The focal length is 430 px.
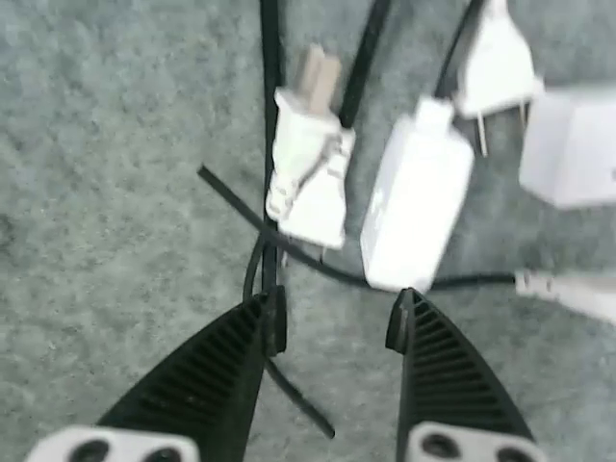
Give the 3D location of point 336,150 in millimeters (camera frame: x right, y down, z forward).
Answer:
(6, -26, 140)

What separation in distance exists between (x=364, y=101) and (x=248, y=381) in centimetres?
8.9

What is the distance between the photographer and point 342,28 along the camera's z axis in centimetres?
12.7

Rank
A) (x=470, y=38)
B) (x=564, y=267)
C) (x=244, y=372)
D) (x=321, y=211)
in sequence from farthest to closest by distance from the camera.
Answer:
(x=564, y=267) → (x=321, y=211) → (x=470, y=38) → (x=244, y=372)

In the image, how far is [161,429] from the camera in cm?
8.0

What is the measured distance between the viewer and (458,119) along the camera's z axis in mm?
141

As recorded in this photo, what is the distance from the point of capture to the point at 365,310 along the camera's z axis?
0.179 meters

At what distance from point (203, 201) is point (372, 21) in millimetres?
82

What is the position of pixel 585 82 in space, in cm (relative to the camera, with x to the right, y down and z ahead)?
(8.0, -4.5, 13.0)

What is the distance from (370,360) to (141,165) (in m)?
0.123

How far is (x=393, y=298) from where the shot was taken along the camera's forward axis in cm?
17.6

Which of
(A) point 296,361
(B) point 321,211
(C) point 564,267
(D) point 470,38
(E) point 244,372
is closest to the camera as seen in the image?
(E) point 244,372

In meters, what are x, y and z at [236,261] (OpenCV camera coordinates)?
(-0.031, 0.012, 0.168)

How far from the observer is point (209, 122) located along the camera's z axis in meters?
0.143

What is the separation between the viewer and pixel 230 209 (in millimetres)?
158

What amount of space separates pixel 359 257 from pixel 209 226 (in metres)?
0.057

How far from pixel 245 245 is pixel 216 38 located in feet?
0.236

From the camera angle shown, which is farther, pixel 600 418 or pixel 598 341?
pixel 600 418

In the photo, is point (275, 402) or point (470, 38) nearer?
point (470, 38)

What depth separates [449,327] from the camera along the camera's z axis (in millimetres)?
111

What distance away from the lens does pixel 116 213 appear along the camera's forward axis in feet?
0.526

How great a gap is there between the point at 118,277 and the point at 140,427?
0.349ft

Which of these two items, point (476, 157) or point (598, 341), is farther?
point (598, 341)
